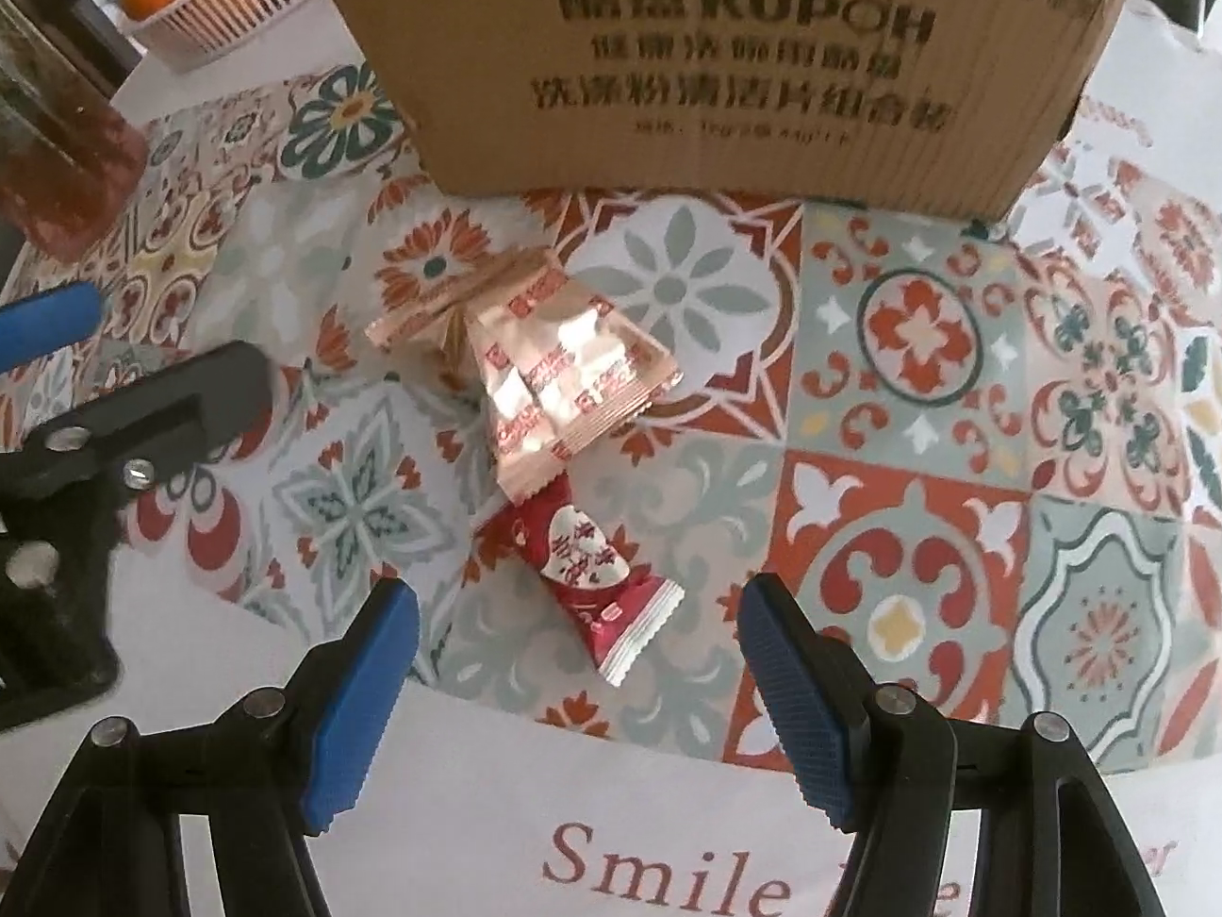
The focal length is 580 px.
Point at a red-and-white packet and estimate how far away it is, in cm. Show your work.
Pixel: (611, 598)
Opposite edges: (544, 487), (648, 642)
Span in the image = √((648 − 544)² + (642 − 487)²) = 187 px
Real span ≈ 5.6 cm
Distance from the camera = focal length × real span / span in the image = 580 × 5.6 / 187 = 17.4 cm
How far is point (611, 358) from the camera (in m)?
0.18
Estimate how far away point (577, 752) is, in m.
0.16
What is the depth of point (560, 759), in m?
0.16
